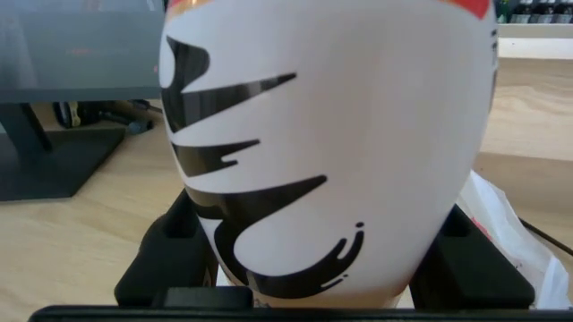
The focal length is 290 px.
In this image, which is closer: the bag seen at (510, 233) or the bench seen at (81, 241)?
the bag
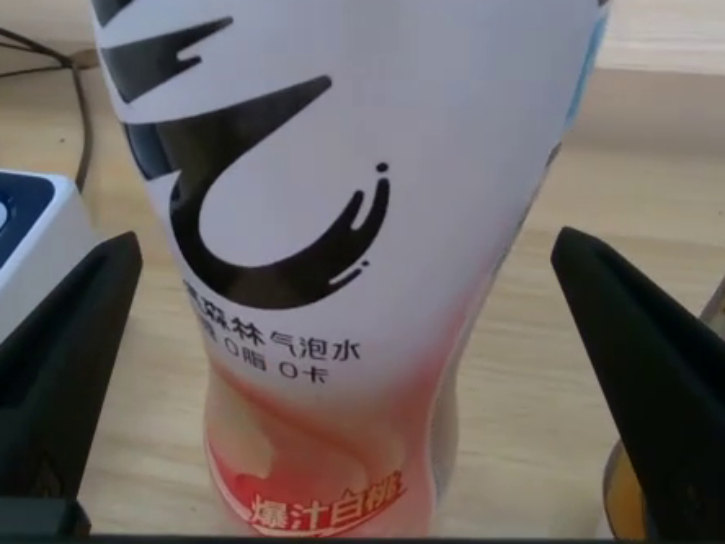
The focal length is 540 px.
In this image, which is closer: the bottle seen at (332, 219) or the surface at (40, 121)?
the bottle seen at (332, 219)
